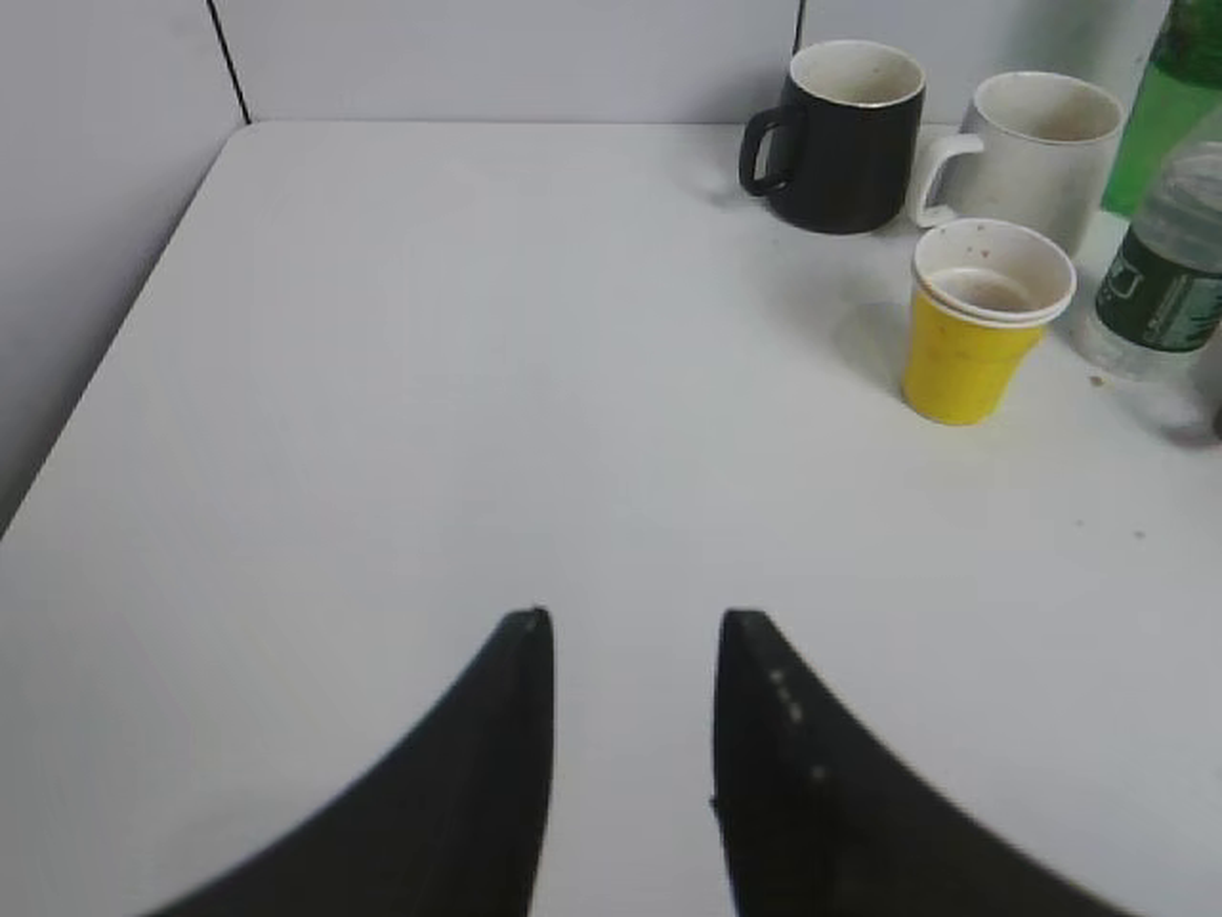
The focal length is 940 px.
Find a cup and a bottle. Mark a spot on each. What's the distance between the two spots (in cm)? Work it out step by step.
Cup: pixel (842, 125), depth: about 54.2 cm
Bottle: pixel (1180, 85), depth: about 53.8 cm
Gap across the image: about 19.2 cm
Depth gap = 54.2 - 53.8 = 0.4 cm
Straight-line distance = sqrt(gap across the image^2 + depth gap^2) = sqrt(19.2^2 + 0.4^2) = 19.2 cm
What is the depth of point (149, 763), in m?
0.359
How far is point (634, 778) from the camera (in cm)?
35.5
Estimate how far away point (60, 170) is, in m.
0.530
